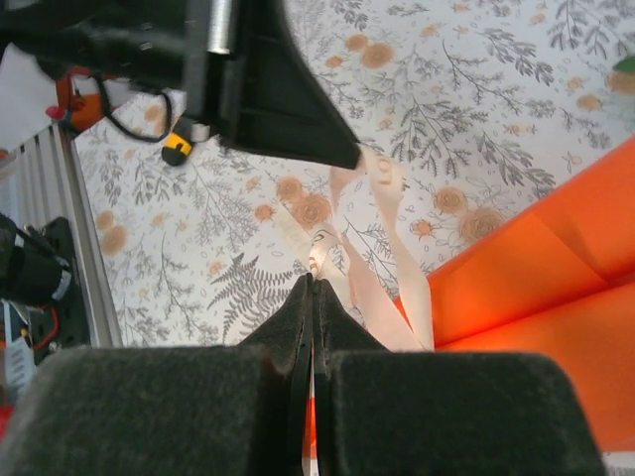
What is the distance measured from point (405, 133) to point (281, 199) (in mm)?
154

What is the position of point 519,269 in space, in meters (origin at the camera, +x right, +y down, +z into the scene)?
(0.122, 0.020, 0.237)

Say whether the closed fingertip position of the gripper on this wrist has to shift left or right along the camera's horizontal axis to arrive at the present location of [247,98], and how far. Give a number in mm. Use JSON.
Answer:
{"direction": "left", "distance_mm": 39}

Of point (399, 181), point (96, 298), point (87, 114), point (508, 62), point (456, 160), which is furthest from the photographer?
point (87, 114)

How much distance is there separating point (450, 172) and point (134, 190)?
40.3 cm

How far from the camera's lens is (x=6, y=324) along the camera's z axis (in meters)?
0.499

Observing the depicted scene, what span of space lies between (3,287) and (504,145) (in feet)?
1.776

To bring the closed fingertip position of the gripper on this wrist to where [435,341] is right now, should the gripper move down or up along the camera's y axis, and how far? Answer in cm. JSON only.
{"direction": "down", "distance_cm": 5.4}

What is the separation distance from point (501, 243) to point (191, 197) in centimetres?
36.9

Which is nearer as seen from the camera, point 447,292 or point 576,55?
point 447,292

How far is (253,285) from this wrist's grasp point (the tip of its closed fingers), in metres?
0.269

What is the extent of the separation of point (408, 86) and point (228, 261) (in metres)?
0.284

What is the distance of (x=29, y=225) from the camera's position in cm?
51.5

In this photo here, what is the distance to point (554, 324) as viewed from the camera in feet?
0.760

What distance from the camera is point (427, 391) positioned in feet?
0.105

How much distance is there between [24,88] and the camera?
596 millimetres

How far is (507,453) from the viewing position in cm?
2.9

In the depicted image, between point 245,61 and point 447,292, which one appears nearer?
point 245,61

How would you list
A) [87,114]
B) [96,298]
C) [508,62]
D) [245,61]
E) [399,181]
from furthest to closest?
[87,114], [96,298], [508,62], [399,181], [245,61]

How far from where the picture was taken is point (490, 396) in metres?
0.032

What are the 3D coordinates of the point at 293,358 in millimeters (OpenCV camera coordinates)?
(-5, 23, 73)

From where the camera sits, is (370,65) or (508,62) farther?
(370,65)

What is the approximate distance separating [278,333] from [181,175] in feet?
1.515

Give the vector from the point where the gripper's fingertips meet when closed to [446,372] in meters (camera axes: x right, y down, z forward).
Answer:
(0.013, -0.007, -0.116)

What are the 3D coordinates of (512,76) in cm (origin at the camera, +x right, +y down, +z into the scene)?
(20.3, -16.8, 40.8)

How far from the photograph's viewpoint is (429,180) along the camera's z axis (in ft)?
1.284

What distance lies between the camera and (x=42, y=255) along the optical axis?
18.46 inches
